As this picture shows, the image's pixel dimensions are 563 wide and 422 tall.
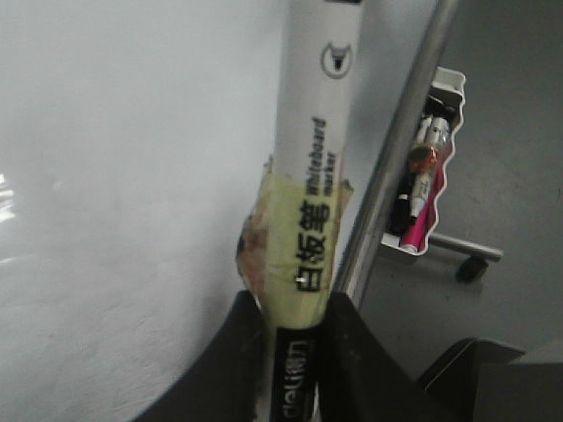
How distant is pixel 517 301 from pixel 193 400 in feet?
3.989

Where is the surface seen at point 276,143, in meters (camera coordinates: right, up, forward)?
(-0.001, 0.012, 0.086)

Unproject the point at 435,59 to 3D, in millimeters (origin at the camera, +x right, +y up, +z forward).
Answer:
(100, 99, 310)

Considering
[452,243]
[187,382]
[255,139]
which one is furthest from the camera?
[452,243]

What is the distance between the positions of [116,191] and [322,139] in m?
0.107

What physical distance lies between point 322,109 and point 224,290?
13.0 cm

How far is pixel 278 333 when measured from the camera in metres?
0.095

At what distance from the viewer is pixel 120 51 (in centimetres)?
17.0

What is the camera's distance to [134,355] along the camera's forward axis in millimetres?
169

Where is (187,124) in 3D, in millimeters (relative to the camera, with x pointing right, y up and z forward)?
(-37, 34, 187)

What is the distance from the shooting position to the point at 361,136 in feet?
0.863

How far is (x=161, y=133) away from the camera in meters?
0.179

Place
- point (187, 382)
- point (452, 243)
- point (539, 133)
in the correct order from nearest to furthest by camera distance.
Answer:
1. point (187, 382)
2. point (452, 243)
3. point (539, 133)

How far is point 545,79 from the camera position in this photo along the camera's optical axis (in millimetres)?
1402

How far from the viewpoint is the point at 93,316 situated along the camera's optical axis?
160 millimetres

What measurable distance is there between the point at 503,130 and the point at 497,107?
67 millimetres

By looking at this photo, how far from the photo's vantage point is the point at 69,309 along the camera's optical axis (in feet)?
0.510

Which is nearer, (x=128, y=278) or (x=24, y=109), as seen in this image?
(x=24, y=109)

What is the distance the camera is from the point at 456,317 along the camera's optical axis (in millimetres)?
1097

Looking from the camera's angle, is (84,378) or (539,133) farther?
(539,133)

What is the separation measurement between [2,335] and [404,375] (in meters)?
0.118

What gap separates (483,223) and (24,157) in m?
1.216

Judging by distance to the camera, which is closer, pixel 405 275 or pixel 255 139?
pixel 255 139
